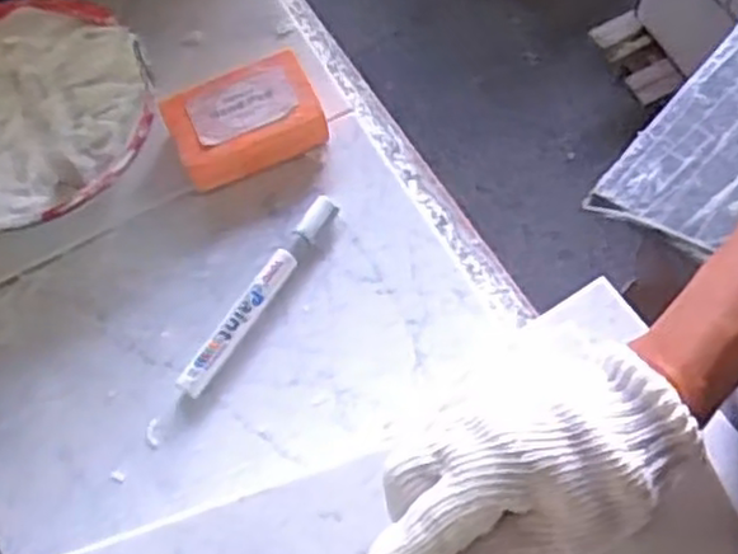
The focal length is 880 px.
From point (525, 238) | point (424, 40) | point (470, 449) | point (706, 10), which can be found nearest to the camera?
point (470, 449)

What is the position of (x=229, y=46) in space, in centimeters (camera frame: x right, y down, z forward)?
(-9.6, -15.8, 60.8)

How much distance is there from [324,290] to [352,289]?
0.055 ft

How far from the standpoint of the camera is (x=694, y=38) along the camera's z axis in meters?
1.316

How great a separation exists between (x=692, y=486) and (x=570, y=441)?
0.274 ft

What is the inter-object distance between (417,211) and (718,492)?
25.1 centimetres

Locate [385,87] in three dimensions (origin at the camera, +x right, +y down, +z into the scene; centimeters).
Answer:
(3.0, -34.4, 160.2)

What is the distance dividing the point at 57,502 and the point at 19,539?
0.028 metres

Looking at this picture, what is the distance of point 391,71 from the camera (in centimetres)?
161.8

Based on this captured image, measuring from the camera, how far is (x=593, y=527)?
0.337m

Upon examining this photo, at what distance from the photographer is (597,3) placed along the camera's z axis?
1.612 metres

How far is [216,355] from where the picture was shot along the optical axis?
1.633 feet

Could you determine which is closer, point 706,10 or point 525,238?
point 706,10

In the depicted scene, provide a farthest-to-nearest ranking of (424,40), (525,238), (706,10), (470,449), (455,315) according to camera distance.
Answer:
(424,40)
(525,238)
(706,10)
(455,315)
(470,449)

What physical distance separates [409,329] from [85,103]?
0.247m

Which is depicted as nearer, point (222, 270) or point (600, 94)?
point (222, 270)

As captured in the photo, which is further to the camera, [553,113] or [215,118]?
[553,113]

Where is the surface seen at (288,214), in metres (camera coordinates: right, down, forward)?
(-0.050, -0.039, 0.551)

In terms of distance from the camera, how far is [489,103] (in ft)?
5.108

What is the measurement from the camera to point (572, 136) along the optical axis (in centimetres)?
149.3

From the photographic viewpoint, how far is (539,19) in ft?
5.370

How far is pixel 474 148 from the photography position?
1524 mm

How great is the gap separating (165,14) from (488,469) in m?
0.434
